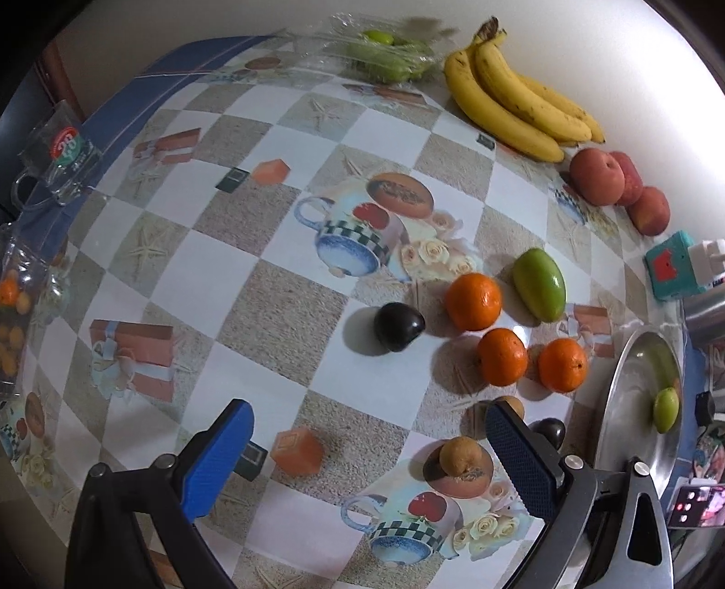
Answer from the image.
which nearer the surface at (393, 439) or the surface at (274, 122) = the surface at (393, 439)
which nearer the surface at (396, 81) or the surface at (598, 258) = the surface at (598, 258)
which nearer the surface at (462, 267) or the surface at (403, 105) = the surface at (462, 267)
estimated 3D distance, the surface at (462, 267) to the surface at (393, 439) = 4.9in
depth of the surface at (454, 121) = 9.6in
